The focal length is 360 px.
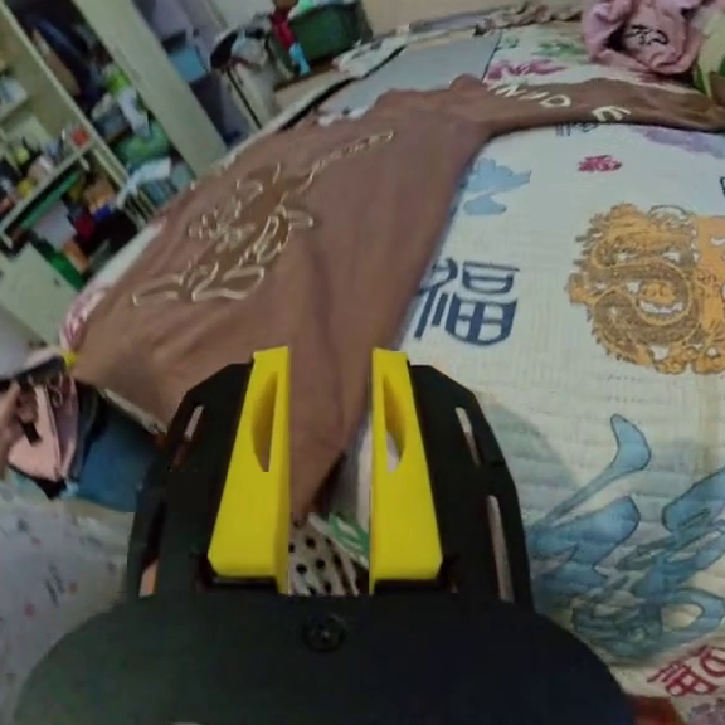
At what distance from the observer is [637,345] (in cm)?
22.4

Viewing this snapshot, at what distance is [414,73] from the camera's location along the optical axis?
3.061 ft

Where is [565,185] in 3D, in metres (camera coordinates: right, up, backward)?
(0.238, 0.200, -0.349)

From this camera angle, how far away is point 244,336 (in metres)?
0.370

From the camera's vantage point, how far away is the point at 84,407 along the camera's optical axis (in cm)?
78.8

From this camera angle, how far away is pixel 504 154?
43.0 centimetres

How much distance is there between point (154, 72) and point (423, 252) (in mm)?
3450

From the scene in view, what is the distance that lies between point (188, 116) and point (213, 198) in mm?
2833

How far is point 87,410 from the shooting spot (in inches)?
31.36

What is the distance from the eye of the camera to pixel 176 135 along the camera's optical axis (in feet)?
8.168

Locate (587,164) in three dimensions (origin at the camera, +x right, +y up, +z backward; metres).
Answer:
(0.285, 0.242, -0.359)

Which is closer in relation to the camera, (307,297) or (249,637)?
(249,637)

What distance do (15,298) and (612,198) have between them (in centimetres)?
317.4

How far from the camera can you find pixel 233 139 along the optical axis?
10.223 feet

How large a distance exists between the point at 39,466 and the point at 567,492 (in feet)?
3.801

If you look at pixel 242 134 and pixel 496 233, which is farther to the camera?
pixel 242 134

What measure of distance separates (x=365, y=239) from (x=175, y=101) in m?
3.357

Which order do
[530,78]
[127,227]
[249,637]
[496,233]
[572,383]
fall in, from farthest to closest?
[127,227] > [530,78] > [496,233] > [572,383] > [249,637]

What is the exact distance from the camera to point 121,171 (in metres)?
2.216

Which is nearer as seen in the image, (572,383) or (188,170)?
(572,383)

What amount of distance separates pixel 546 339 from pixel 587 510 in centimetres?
13.0

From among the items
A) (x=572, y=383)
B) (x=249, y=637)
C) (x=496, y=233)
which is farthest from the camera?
(x=496, y=233)

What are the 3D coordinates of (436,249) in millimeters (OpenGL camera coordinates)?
(79, 117, -360)
